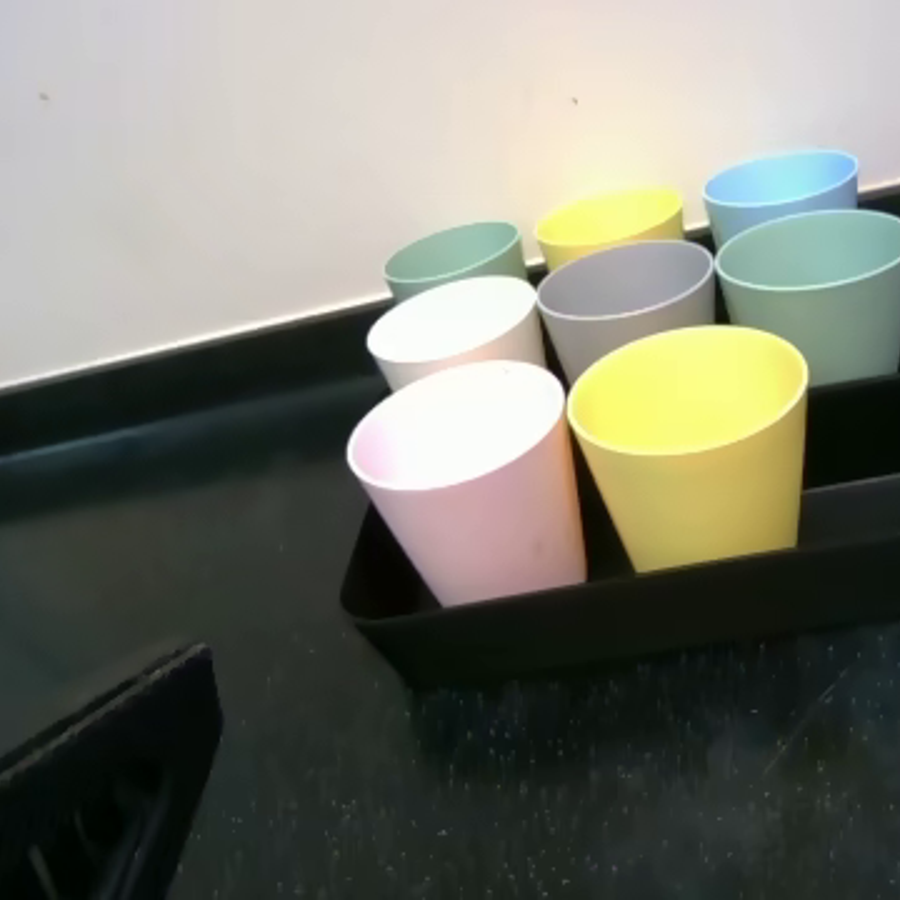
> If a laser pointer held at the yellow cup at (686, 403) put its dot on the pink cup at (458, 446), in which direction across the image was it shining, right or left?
left
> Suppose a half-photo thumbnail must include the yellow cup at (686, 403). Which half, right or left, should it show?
right
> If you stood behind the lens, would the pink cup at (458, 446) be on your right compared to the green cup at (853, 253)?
no
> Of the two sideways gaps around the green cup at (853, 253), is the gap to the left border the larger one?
yes
